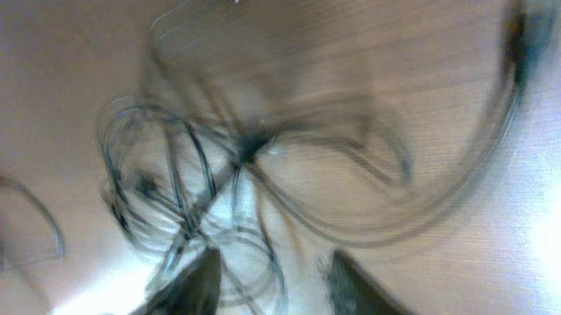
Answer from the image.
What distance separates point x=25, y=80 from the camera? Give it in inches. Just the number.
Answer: 10.8
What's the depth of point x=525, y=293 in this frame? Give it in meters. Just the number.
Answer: 0.138
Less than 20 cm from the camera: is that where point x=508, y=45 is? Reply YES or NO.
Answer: YES
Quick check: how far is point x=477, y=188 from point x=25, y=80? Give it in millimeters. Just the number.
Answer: 378
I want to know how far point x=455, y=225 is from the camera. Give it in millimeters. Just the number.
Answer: 140
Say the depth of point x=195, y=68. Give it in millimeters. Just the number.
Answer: 171
